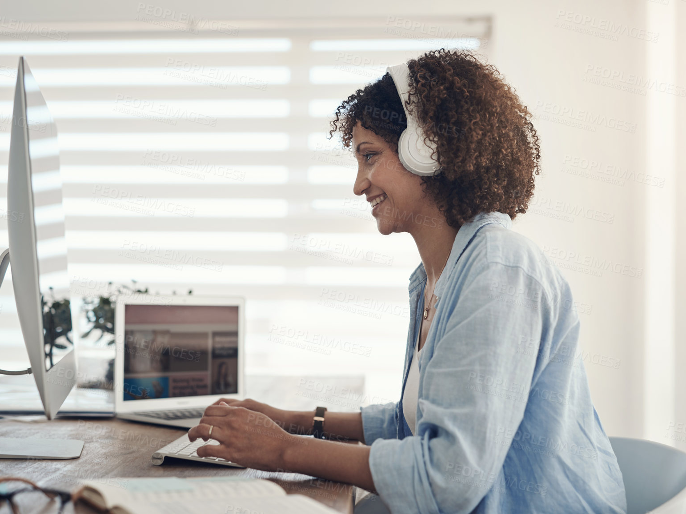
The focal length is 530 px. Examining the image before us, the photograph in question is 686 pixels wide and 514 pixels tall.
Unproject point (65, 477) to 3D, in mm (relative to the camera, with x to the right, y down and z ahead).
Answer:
(-488, 387, 926)

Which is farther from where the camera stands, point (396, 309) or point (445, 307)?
point (396, 309)

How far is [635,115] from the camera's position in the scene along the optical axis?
2358 mm

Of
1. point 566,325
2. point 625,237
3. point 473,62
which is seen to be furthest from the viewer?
point 625,237

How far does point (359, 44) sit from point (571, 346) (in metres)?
2.03

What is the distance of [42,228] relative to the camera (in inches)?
37.2

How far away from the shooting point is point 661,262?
2296 millimetres

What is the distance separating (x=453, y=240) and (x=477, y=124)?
272 millimetres

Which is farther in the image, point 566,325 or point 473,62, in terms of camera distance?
point 473,62

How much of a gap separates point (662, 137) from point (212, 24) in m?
2.12

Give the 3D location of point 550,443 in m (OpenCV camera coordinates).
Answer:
(0.35, 0.32, 0.90)

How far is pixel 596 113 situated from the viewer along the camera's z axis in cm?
238

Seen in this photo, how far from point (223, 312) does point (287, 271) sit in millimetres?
948

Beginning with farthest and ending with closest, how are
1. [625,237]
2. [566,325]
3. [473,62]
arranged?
1. [625,237]
2. [473,62]
3. [566,325]

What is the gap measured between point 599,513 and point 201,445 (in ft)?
2.50

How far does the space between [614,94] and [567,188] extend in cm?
47

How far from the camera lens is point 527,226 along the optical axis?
2.40 meters

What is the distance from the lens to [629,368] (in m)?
2.32

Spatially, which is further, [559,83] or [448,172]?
[559,83]

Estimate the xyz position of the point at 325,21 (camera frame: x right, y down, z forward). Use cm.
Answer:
(-8, -111, 249)

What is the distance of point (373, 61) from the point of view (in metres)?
2.56

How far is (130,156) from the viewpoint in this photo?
2.63 meters

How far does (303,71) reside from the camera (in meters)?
2.60
